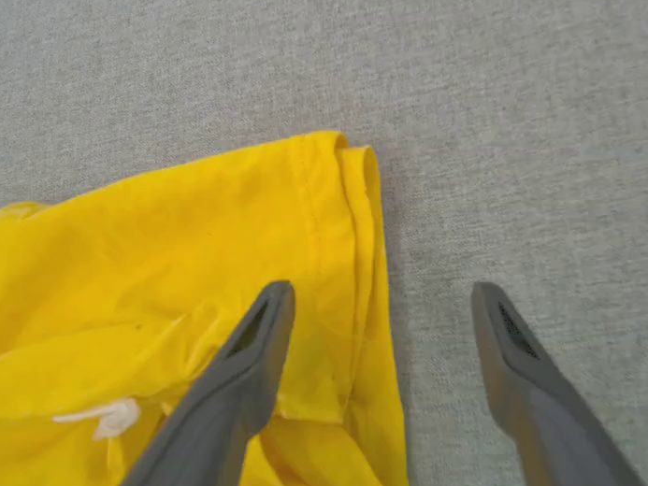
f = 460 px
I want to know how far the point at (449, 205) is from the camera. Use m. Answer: 0.142 m.
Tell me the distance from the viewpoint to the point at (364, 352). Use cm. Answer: 14.0 cm.
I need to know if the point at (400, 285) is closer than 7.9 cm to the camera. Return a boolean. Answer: False
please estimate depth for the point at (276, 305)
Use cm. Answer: 10.2 cm.
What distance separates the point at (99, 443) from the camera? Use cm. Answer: 15.7 cm.
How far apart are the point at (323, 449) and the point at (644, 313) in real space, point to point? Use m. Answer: 0.102 m.
